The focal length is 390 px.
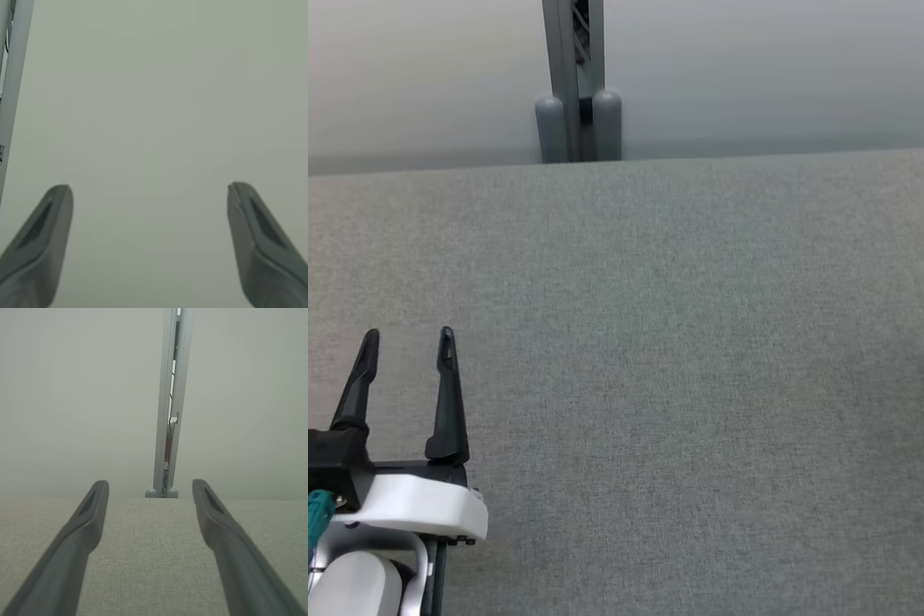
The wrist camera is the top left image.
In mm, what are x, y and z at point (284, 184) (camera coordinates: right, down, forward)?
(180, 43, 540)

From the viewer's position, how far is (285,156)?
20.96 inches

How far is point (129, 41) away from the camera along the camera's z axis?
54.5 cm

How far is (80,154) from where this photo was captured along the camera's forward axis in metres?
0.596

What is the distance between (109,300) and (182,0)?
47.9cm

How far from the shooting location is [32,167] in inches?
24.33

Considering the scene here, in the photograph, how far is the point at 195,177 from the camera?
0.566m

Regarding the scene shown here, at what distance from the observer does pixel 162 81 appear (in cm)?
54.7

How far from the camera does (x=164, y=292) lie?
0.613 meters

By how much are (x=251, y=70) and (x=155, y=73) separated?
0.429 ft

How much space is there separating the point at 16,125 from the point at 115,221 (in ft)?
0.717

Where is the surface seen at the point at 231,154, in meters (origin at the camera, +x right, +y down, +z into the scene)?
(0.108, 0.000, 0.548)

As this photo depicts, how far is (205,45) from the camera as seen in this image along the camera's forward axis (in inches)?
20.69

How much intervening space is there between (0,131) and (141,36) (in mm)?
271

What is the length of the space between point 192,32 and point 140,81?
0.098 m

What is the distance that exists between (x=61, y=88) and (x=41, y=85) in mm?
32

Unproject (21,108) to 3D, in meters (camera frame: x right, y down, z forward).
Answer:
(-0.208, -0.070, 0.600)

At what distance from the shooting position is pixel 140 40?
54.2 cm
